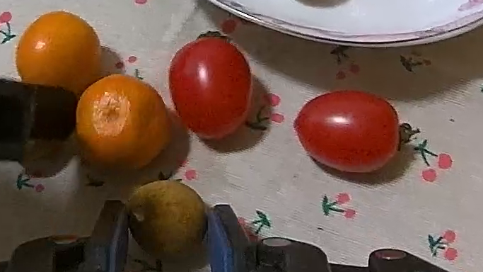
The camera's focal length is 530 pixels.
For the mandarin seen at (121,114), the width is 0.033 metres.
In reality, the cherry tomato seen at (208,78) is 0.029 metres wide.
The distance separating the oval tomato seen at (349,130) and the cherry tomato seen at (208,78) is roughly 0.051 metres.
